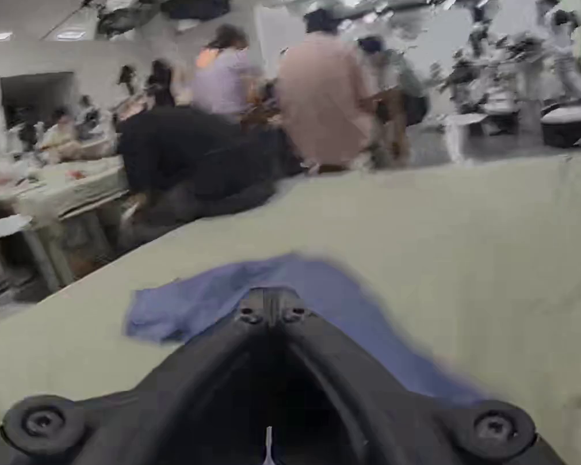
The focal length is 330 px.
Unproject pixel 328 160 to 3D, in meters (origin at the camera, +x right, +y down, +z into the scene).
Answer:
(0.183, -0.339, 1.539)

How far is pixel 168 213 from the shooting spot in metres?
1.020

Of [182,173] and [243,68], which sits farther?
[243,68]

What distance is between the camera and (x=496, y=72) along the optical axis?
2.999 m

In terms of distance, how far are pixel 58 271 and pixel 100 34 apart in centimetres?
671.6

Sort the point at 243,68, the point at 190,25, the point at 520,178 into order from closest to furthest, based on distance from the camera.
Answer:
the point at 520,178 < the point at 243,68 < the point at 190,25

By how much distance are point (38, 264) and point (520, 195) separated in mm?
1988

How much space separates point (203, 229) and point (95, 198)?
939mm

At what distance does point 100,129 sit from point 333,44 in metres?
4.857

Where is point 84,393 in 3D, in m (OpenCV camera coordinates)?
(-0.269, 0.240, 0.367)

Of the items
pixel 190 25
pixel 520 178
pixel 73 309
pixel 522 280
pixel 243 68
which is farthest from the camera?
pixel 190 25

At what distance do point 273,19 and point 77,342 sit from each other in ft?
24.586

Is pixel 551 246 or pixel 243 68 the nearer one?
pixel 551 246

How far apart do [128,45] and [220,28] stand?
20.406 ft

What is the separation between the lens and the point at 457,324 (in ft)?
1.316

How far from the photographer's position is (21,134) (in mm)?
3620

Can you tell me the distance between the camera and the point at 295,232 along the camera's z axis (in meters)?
0.806

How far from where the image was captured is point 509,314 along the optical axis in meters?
0.382

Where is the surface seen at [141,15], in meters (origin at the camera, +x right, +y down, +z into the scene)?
(-3.395, -4.751, 5.717)

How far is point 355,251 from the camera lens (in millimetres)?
659

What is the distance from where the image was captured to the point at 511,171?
857 mm

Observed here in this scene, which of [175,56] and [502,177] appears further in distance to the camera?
[175,56]

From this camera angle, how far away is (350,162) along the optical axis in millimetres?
1570
